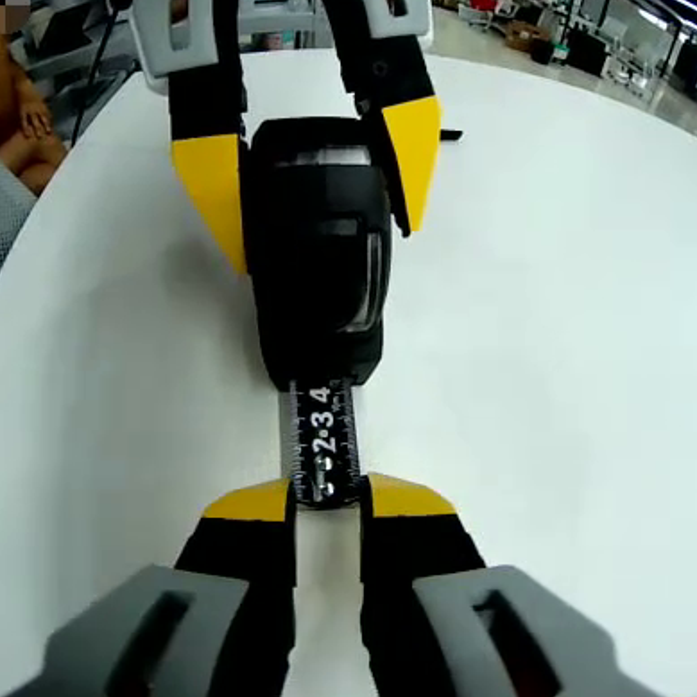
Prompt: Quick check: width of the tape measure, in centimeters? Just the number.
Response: 2.2

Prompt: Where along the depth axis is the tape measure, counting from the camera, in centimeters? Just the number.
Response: 12.6

